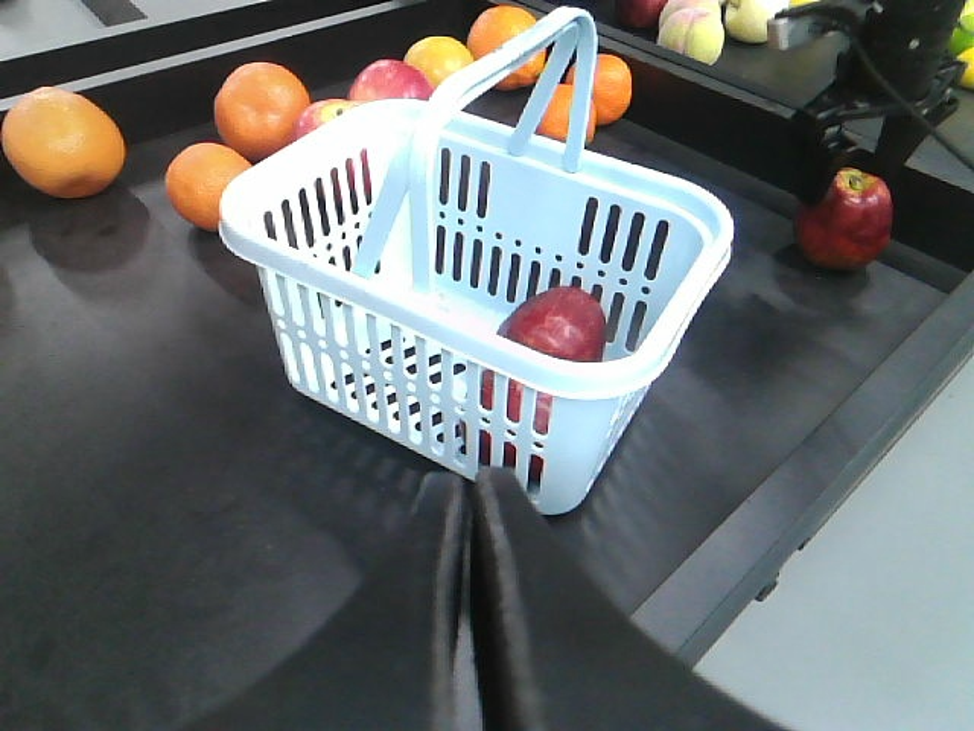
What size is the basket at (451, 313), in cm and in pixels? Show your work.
True span ~ 27.5 cm
Edge pixels: (311, 396), (680, 180)
Span in pixels = sqrt((680 - 311)**2 + (396 - 180)**2) = 428 px
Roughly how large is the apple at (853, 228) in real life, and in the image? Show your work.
True span ~ 6.5 cm
Edge pixels: (823, 197), (878, 254)
Span in pixels = sqrt((878 - 823)**2 + (254 - 197)**2) = 79 px
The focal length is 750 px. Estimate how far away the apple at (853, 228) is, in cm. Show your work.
Depth = focal length * true span / span in pixels = 750 * 6.5 / 79 = 61.7 cm
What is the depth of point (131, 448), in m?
0.493
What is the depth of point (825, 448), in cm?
40.0
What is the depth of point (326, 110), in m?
0.636
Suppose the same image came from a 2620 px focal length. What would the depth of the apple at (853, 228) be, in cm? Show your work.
Depth = focal length * true span / span in pixels = 2620 * 6.5 / 79 = 215.6 cm
